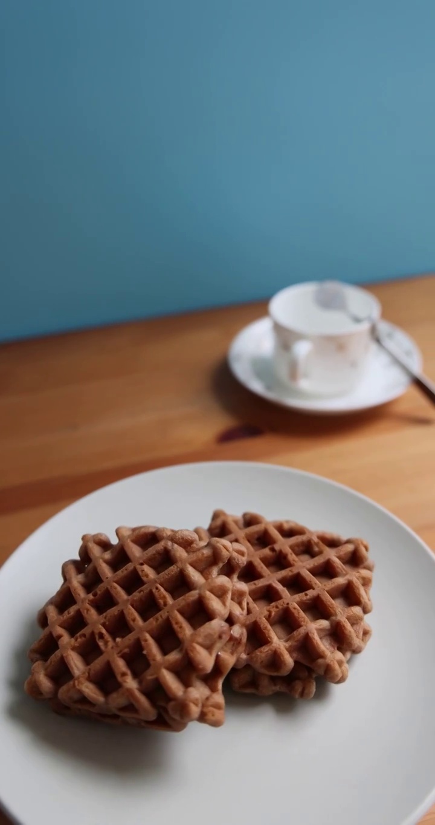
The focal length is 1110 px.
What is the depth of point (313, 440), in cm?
71.9
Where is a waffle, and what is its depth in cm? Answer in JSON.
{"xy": [142, 630], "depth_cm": 54.1}
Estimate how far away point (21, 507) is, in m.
0.672
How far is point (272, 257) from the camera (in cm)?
86.2
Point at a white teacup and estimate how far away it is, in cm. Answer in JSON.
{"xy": [321, 339], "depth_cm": 72.6}
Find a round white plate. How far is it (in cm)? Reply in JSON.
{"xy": [360, 398], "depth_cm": 74.2}
